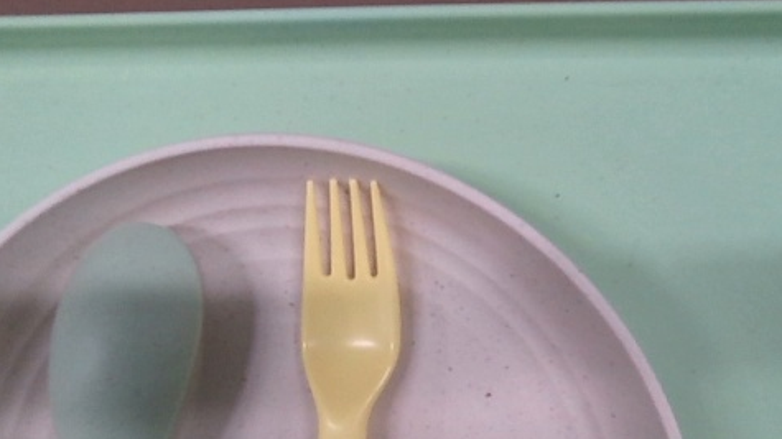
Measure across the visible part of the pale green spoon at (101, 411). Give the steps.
True size ≈ 2.9 cm
Endpoints: (50, 400), (175, 427)
Apparent size = √((175 - 50)² + (427 - 400)²) = 128 px
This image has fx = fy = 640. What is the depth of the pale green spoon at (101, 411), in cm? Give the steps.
Depth = focal length × true size / apparent size = 640 × 2.9 / 128 = 14.5 cm
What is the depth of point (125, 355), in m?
0.15
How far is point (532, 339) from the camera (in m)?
0.16
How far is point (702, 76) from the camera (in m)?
0.16
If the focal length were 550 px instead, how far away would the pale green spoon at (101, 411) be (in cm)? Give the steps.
Depth = focal length × true size / apparent size = 550 × 2.9 / 128 = 12.5 cm
